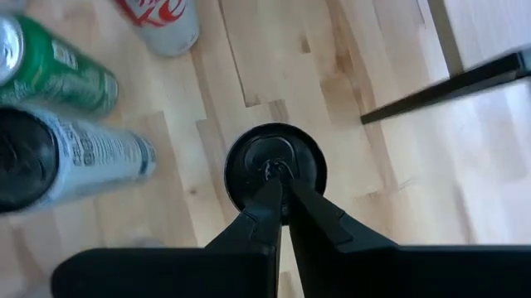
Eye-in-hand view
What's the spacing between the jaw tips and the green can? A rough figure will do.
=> 19 cm
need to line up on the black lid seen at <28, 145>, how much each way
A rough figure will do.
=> left: 13 cm / up: 1 cm
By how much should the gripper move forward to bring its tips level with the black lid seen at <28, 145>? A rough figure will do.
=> 3 cm
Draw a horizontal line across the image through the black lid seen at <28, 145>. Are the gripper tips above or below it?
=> below
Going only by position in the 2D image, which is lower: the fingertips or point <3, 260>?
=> point <3, 260>
